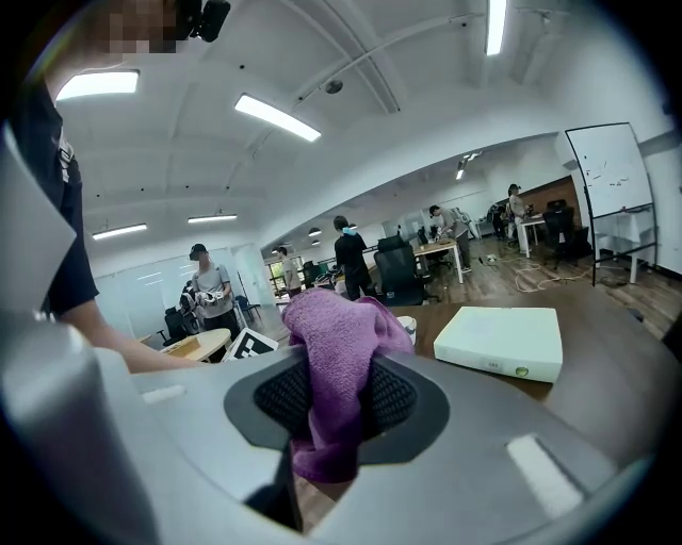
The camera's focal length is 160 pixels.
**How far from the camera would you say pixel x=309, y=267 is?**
405.3 centimetres

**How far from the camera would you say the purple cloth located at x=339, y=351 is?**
8.2 centimetres

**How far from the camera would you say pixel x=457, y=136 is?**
184.0 centimetres

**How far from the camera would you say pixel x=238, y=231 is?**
495.3 centimetres

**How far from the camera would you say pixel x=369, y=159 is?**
276.7 centimetres

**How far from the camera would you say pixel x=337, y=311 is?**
9.3 centimetres

